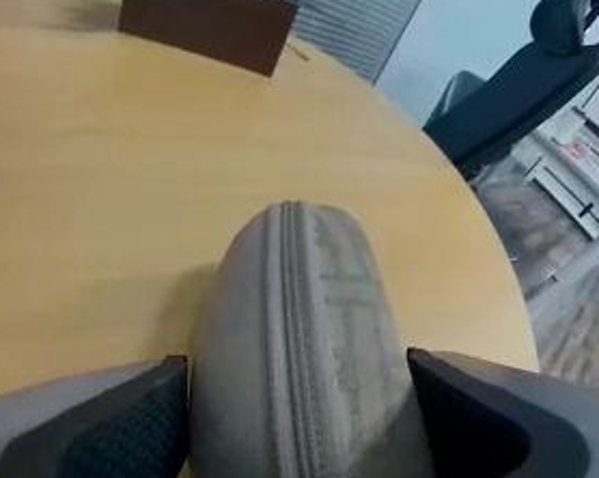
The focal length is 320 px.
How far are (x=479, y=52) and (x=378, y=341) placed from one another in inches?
61.67

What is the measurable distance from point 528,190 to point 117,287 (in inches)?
149.25

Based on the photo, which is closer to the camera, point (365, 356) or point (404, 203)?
point (365, 356)

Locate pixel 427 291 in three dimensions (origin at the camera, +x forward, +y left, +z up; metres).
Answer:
(0.229, -0.093, -0.039)

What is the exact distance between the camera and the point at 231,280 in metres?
0.10

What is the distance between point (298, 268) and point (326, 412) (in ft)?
0.13

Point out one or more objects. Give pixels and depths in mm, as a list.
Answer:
- case (313, 464): 65 mm

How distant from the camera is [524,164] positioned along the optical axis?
2.88 metres

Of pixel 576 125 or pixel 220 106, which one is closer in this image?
pixel 220 106

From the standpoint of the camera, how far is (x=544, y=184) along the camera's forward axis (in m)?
3.02

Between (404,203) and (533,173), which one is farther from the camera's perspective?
(533,173)

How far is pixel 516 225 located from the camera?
221.9 cm

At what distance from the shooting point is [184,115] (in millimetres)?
247

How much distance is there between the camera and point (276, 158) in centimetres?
26.0

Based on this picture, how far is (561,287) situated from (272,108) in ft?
7.91

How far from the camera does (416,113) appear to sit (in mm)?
1306

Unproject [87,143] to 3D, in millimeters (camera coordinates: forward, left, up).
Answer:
(182, 139, 60)

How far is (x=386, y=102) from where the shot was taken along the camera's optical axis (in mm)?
506
